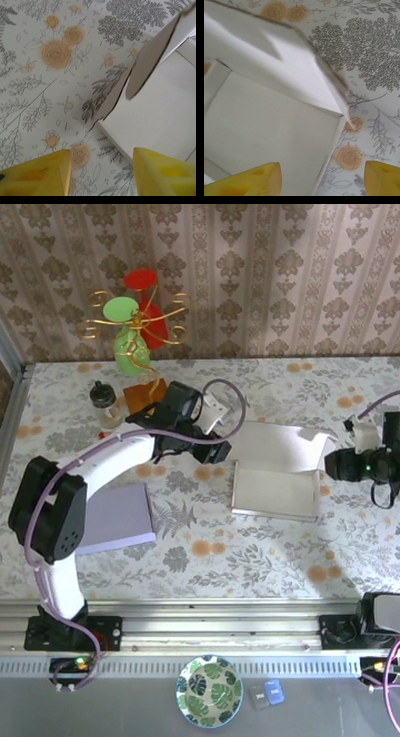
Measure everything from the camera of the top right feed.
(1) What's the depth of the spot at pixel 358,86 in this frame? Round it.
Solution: 9in
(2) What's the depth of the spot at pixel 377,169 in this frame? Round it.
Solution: 3in
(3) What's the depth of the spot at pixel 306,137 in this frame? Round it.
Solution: 10in
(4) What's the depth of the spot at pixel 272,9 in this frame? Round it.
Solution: 12in
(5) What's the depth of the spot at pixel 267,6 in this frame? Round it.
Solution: 12in
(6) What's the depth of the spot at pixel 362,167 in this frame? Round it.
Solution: 8in
